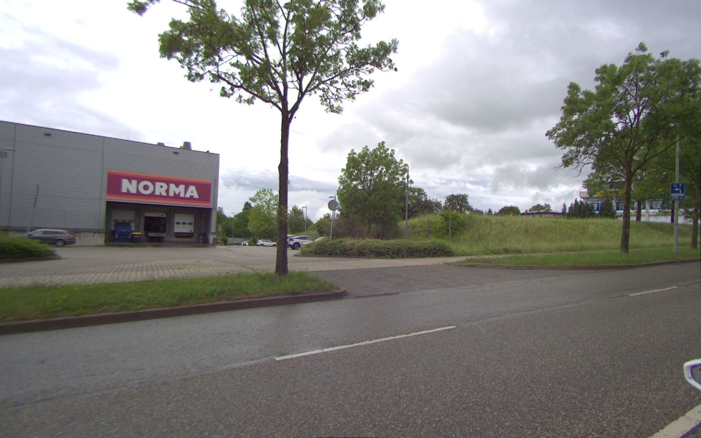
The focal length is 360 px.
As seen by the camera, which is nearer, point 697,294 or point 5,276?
point 697,294

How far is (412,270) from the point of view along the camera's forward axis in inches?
463

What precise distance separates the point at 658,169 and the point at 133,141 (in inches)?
2128

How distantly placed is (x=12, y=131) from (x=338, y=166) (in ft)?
131

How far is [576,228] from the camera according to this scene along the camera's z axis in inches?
1231

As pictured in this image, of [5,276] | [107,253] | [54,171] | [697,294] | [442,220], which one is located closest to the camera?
[697,294]

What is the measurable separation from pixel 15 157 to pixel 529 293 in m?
52.1

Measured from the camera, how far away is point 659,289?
8.98 metres

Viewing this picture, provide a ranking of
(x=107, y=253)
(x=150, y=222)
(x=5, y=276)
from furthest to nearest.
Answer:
(x=150, y=222)
(x=107, y=253)
(x=5, y=276)

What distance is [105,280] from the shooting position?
26.3 feet

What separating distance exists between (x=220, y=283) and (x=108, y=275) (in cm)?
365

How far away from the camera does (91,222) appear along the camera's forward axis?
43208 mm

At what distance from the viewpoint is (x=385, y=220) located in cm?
2314

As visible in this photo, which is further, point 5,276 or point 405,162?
point 405,162

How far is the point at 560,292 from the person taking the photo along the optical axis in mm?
8875

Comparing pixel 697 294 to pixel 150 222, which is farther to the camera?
pixel 150 222

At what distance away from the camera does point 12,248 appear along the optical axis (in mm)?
14601

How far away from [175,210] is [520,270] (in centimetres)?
5211

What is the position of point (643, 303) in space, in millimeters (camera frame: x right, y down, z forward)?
(5944, 1602, 7363)

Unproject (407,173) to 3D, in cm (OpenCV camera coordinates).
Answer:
(347, -299, 2303)

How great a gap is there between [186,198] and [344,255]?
4069cm

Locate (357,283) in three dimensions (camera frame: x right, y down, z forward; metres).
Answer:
(0.12, 1.60, 9.72)

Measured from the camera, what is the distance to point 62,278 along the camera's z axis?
829 cm
